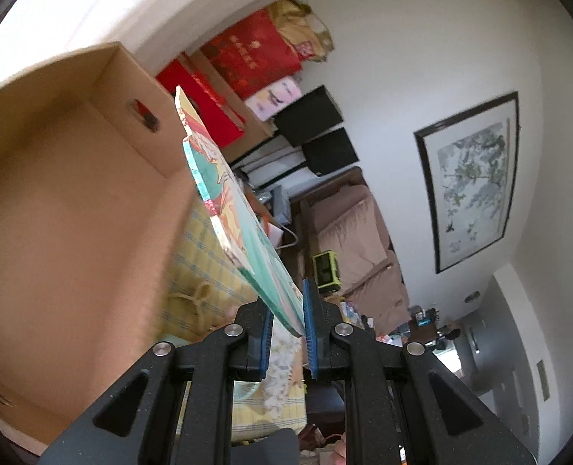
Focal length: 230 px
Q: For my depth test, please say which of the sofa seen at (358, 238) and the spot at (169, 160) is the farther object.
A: sofa seen at (358, 238)
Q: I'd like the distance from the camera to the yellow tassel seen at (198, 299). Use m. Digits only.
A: 0.311
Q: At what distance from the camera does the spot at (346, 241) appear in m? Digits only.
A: 1.172
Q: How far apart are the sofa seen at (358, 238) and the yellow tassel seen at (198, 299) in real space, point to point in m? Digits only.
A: 1.031
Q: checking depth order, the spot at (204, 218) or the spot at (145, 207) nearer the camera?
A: spot at (145, 207)
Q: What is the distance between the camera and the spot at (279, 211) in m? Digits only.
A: 1.138
